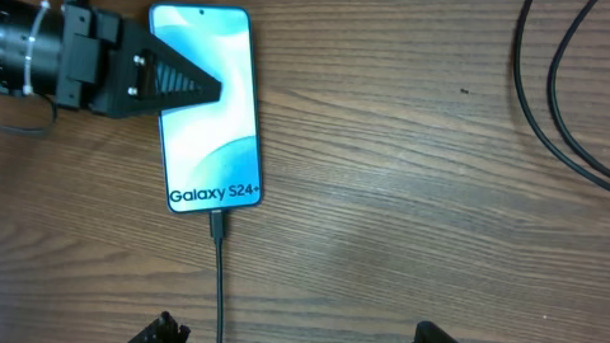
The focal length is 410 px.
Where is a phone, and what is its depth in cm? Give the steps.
Location: (210, 140)
Endpoints: (198, 5), (216, 208)
Apparent size = √((216 - 198)² + (208 - 5)²) = 204 px
True size ≈ 15.6 cm
Depth = focal length · true size / apparent size = 410 · 15.6 / 204 = 31.4 cm
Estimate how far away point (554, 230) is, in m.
0.31
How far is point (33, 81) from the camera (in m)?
0.26
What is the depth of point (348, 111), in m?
0.34
